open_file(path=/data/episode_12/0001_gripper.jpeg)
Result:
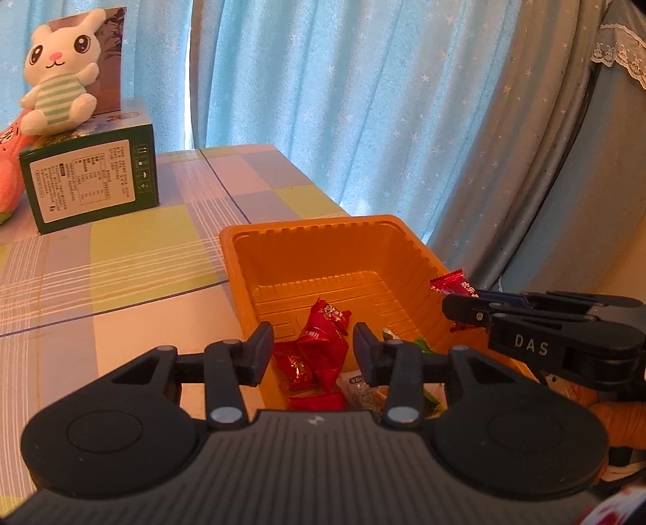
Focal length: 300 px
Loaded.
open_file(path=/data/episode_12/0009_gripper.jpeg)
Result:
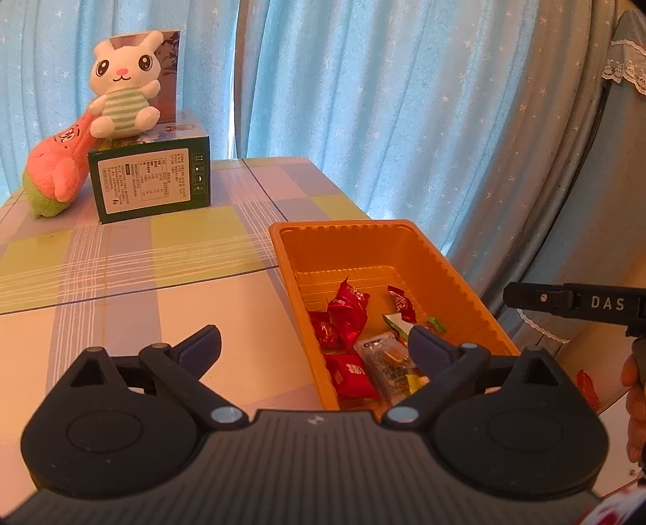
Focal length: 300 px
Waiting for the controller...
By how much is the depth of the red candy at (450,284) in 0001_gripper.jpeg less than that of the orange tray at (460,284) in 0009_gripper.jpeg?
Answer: 0.116 m
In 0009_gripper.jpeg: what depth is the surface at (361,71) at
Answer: 0.685 m
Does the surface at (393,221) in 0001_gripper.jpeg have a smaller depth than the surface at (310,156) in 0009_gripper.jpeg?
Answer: yep
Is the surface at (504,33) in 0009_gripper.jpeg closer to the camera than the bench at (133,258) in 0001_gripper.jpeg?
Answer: nope
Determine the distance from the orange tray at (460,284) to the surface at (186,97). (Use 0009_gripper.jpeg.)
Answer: 0.698 m
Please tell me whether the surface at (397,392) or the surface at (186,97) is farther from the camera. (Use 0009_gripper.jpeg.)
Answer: the surface at (186,97)
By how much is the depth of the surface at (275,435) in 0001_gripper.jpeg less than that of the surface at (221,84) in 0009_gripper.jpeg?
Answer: 0.546 m
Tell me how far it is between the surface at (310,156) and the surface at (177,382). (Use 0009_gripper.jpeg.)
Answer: 0.799 m
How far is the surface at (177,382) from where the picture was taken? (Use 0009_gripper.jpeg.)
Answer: 0.070 m
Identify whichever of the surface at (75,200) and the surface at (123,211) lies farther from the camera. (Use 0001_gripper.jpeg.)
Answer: the surface at (123,211)
